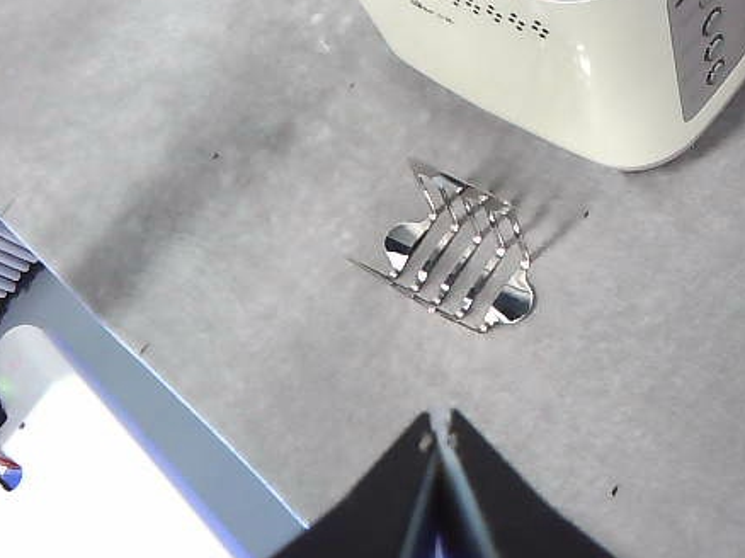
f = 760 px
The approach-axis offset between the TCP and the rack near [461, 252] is thirty-six centimetres.
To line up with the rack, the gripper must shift right.
